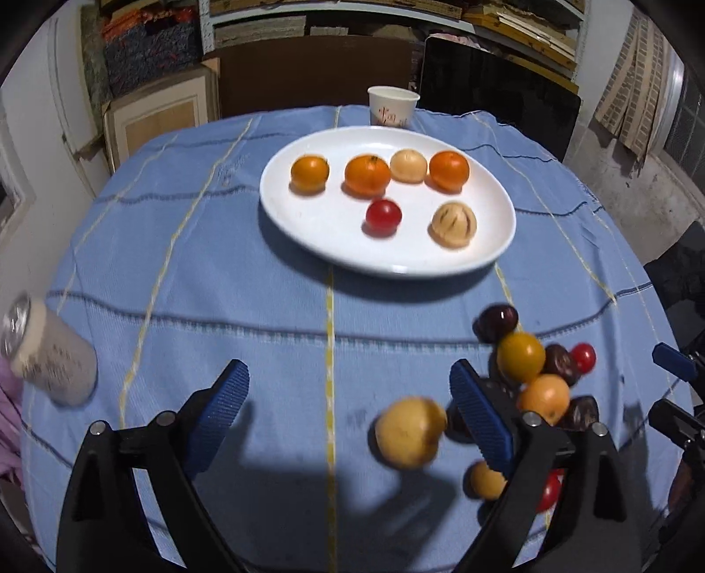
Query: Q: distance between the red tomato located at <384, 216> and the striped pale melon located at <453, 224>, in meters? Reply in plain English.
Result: Between the red tomato located at <384, 216> and the striped pale melon located at <453, 224>, the distance is 0.059 m.
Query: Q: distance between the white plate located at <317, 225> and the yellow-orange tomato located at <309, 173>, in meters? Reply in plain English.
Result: Between the white plate located at <317, 225> and the yellow-orange tomato located at <309, 173>, the distance is 0.056 m.
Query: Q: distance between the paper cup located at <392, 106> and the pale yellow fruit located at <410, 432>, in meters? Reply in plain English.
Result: Between the paper cup located at <392, 106> and the pale yellow fruit located at <410, 432>, the distance is 0.363 m.
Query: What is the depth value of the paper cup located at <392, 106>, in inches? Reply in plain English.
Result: The distance between the lens and the paper cup located at <392, 106> is 11.7 in.
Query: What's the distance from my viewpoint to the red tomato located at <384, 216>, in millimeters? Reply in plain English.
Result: The range from the camera to the red tomato located at <384, 216> is 216 mm.
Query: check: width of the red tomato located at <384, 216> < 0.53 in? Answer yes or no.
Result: No.
